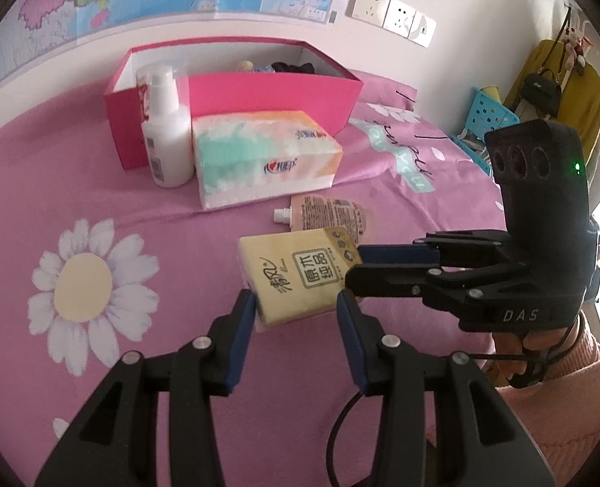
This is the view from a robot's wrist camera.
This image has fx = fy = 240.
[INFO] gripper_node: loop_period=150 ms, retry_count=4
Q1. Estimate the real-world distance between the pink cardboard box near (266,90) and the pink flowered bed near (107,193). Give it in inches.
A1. 7.4

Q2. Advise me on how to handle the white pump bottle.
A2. Grip it around the body and keep it upright, without pressing down on the pump.

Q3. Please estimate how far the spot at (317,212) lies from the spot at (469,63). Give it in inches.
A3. 31.8

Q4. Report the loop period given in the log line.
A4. 150 ms

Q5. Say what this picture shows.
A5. Black grippers are at work over a pink flowered fabric surface, with a gold packet near their jaws and a few household items behind it.

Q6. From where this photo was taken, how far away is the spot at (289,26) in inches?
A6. 12.2

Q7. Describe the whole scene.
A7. A pink fabric surface with white daisies holds a gold packet, a squeeze tube, a pastel soft pack, a white pump bottle and an open pink box. Black gripper jaws reach in from the bottom, and another black gripper held by a hand comes in from the right. Part of a map and some wall sockets are visible on the wall behind.

